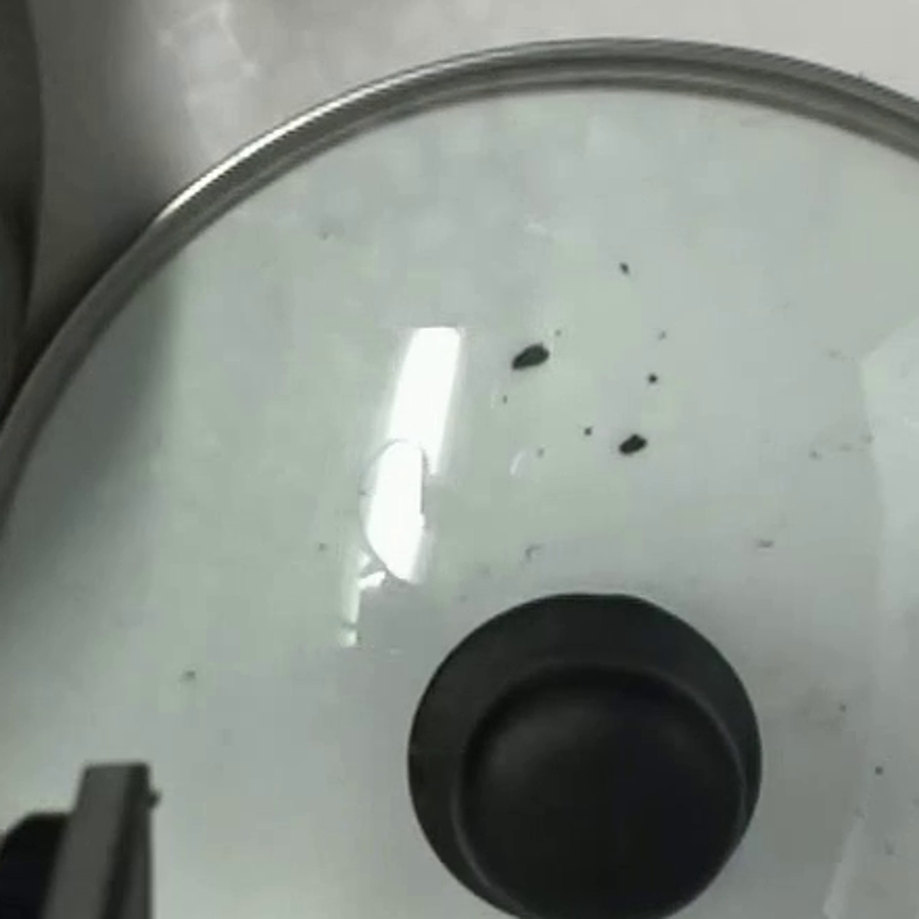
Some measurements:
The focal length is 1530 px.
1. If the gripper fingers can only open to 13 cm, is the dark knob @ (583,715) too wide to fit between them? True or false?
false
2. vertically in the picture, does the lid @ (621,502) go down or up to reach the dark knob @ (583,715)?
down
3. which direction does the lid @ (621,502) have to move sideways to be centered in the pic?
left
